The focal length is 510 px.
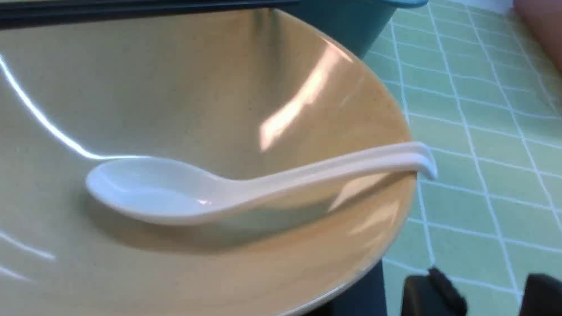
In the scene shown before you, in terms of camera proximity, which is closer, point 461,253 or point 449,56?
point 461,253

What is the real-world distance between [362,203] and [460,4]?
42.5 cm

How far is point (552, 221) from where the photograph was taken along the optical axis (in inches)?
11.52

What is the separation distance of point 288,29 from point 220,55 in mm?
39

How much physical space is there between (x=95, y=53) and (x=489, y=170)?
9.53 inches

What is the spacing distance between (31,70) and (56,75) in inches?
0.44

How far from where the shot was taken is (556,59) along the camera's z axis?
0.458 m

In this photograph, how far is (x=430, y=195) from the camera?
30.3cm

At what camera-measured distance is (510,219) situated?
290 millimetres

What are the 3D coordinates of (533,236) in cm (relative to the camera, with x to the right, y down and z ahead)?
(14.2, 4.4, 28.2)

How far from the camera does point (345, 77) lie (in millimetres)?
245

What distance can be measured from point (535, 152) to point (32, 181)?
0.306 m

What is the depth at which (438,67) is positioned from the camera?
0.428m

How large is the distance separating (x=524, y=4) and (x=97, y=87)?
0.445 metres

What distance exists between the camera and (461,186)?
1.015 feet

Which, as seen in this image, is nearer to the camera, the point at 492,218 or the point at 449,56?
the point at 492,218

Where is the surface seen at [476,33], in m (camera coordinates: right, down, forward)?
(0.189, -0.120, 0.495)

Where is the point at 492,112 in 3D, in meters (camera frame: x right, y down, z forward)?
(0.157, -0.033, 0.374)

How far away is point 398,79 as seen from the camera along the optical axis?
0.403 metres

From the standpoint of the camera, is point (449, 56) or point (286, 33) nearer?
point (286, 33)

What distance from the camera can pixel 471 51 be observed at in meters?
0.463
